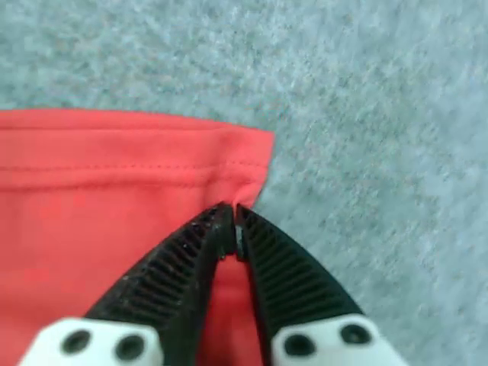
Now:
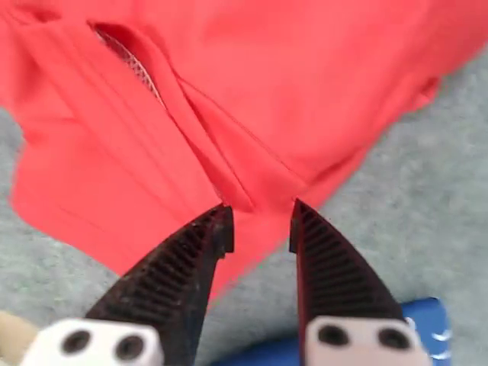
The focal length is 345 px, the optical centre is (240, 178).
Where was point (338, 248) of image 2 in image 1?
on the gripper
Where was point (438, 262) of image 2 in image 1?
out of view
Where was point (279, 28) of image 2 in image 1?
out of view
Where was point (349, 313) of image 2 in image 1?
on the gripper
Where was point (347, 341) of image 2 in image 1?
on the gripper
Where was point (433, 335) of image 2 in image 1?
out of view
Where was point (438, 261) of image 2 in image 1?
out of view
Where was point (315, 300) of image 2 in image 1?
on the gripper
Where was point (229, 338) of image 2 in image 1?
out of view
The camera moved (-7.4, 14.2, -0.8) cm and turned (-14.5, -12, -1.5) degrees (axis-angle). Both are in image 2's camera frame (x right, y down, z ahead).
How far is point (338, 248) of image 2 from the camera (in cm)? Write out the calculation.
Same point in image 1: it moves with the camera, so can't triangulate
Depth ≈ 10.5 cm
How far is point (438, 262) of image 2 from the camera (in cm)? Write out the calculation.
Same point in image 1: out of view, so can't triangulate
Depth ≈ 20.3 cm
